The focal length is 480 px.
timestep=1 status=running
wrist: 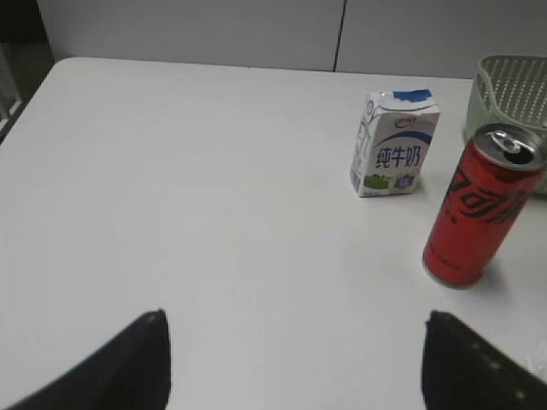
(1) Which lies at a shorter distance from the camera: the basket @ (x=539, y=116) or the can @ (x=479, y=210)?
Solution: The can.
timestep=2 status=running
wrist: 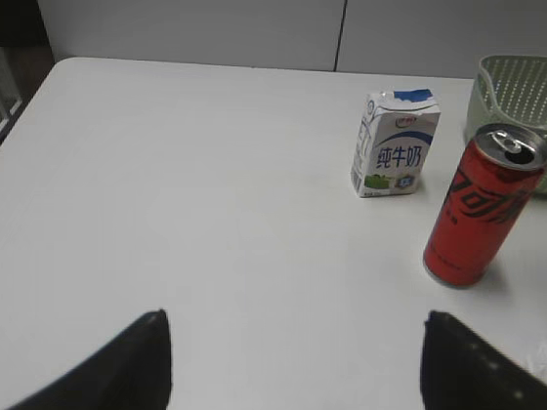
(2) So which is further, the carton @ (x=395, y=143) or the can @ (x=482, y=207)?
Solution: The carton.
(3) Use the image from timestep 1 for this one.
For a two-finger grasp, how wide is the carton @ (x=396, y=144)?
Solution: About 7.0cm.
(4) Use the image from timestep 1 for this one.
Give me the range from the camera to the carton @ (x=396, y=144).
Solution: About 45.6cm.
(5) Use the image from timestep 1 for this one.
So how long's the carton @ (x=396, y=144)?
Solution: About 10.9cm.
